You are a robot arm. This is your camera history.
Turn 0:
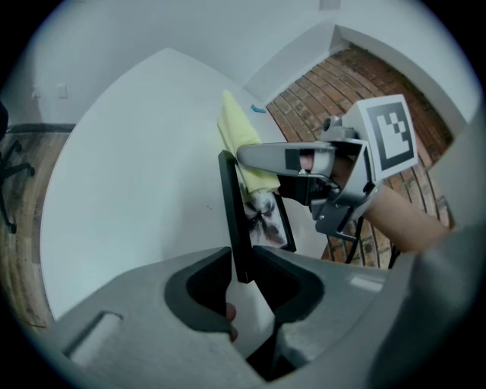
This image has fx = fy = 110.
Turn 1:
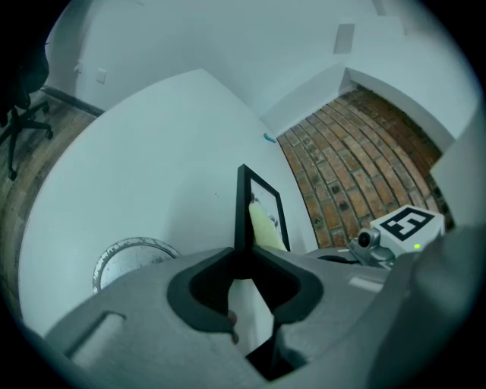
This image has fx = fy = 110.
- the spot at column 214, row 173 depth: 14cm.
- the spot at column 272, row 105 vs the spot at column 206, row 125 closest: The spot at column 206, row 125.
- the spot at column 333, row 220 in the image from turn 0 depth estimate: 10cm.
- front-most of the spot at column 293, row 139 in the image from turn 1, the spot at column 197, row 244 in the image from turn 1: The spot at column 197, row 244 in the image from turn 1.
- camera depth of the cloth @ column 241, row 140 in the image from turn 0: 13cm.
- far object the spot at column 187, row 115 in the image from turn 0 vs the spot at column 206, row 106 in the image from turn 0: The spot at column 206, row 106 in the image from turn 0.
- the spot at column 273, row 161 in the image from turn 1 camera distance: 37cm.
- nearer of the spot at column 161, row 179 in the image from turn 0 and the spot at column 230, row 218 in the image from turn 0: The spot at column 161, row 179 in the image from turn 0.
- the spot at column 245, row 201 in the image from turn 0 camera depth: 14cm.
